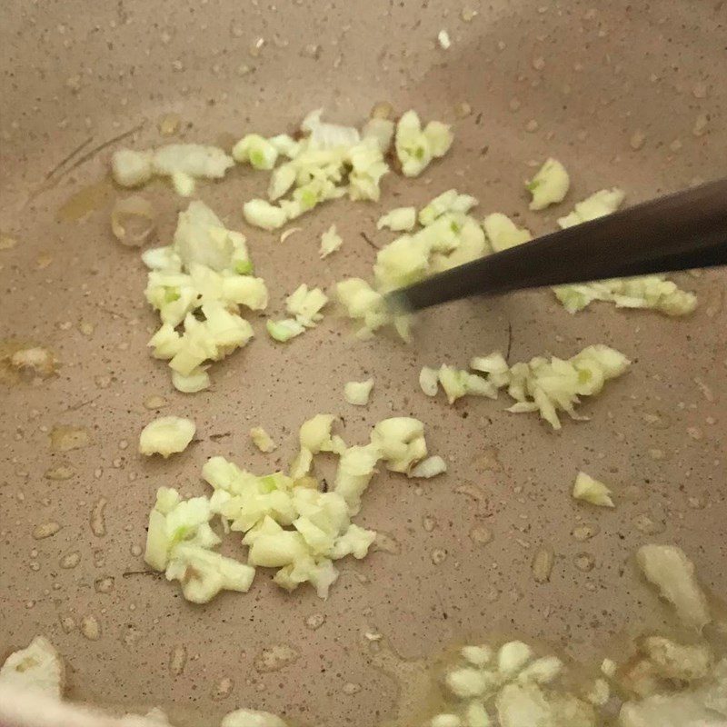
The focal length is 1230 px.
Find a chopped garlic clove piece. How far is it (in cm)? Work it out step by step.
Position in the image: (675, 582)
Endpoints: (648, 545), (706, 624)
Size in pixels = √((706 − 648)² + (624 − 545)²) = 98 px
Physical size ≈ 1.5 cm
Distance from the camera = focal length × physical size ÷ size in pixels = 1230 × 1.5 ÷ 98 = 18.8 cm
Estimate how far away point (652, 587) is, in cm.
19.0
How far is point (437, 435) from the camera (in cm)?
20.4
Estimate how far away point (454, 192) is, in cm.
22.8
